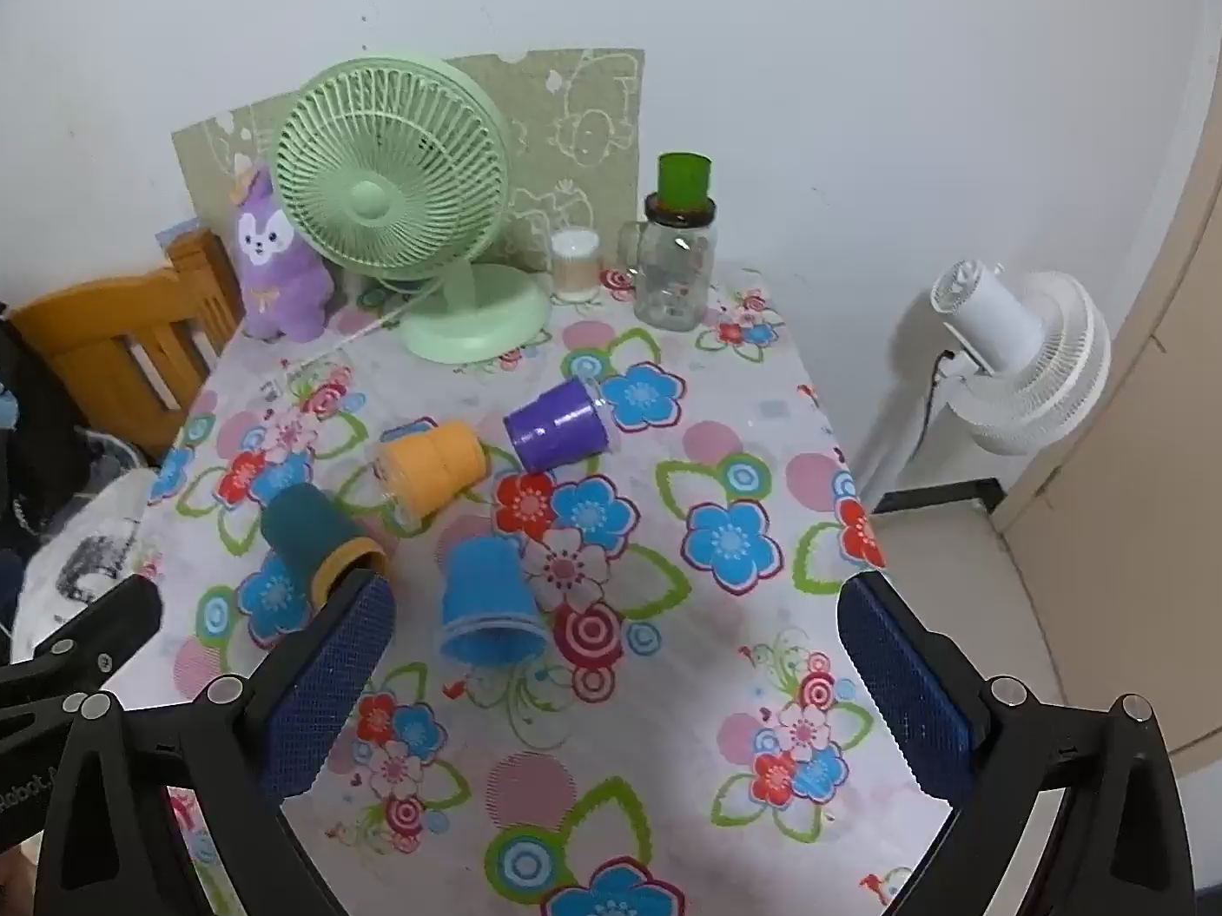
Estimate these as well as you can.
Input: The purple plush toy is the destination. Which way should the purple cup at (554,430) be pushed: left or right?
a: right
b: left
Output: b
Input: Camera-relative depth: does the purple plush toy move closer or farther to get to the floral cloth at (694,775)?
a: farther
b: closer
Output: b
Input: right or left: where does the green fan have to go to get to the floral cloth at (694,775)?
a: left
b: right
Output: b
Input: Quick check: is the purple cup at (554,430) more than 2 in wide?
a: Yes
b: No
Output: a
Input: Where is the blue cup at (500,598) relative to the purple plush toy in the image, left or right?
a: left
b: right
Output: b
Input: On the screen, to get to the purple plush toy, which vertical direction does the purple cup at (554,430) need to take?
a: down
b: up
Output: b
Input: In camera depth, does carrying the blue cup at (500,598) to the purple plush toy take it farther from the lens or closer to the lens?
a: closer
b: farther
Output: b
Input: If the robot picked up the purple cup at (554,430), which way would it have to carry it in the image to reach the floral cloth at (694,775), down or up?
a: up
b: down
Output: b
